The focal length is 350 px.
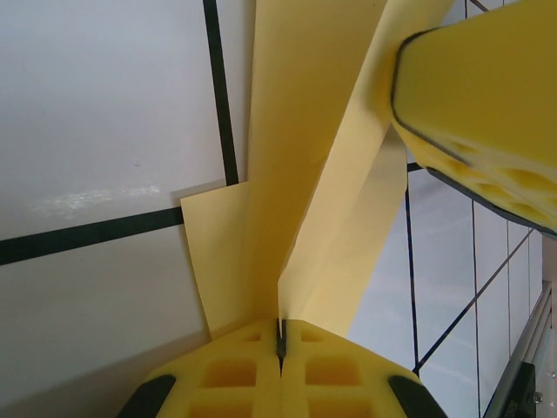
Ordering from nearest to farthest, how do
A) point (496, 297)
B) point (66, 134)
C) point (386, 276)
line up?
point (66, 134) → point (386, 276) → point (496, 297)

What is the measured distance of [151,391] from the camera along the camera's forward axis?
59mm

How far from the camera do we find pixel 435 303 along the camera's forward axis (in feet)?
0.61

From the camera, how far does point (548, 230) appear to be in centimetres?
9.4

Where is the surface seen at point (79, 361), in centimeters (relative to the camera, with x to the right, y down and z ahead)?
(-3.7, 2.8, 6.4)

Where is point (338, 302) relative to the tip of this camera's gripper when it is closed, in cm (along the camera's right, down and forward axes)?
(2.0, -0.2, 2.6)

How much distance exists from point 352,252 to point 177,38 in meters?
0.09

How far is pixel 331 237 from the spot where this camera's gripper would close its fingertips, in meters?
0.03

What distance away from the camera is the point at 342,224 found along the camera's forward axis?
0.351 feet

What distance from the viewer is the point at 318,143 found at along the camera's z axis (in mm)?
90

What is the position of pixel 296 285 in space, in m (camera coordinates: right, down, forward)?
(0.005, 0.021, 0.097)

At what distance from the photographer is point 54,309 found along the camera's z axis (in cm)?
6.1

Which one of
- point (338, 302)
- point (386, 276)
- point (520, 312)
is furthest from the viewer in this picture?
point (520, 312)

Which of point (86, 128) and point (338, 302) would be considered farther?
point (338, 302)

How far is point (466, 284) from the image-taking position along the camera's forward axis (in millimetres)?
225

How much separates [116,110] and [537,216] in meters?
0.10

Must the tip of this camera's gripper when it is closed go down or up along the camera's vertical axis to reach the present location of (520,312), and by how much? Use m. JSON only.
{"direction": "down", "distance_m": 0.071}

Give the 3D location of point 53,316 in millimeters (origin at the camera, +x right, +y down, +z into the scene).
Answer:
(-40, 19, 60)

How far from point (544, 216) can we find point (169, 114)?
0.306 feet

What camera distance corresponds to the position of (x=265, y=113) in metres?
0.09

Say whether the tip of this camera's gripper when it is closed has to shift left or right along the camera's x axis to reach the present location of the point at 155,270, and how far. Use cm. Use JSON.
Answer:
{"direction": "left", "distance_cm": 2.8}

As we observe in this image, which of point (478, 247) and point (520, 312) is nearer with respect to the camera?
point (478, 247)

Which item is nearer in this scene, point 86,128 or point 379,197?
point 86,128

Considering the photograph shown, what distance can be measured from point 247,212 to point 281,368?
0.04 meters

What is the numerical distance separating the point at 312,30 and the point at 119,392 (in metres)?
0.09

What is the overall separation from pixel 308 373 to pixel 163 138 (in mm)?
58

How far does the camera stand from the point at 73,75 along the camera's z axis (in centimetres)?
6.2
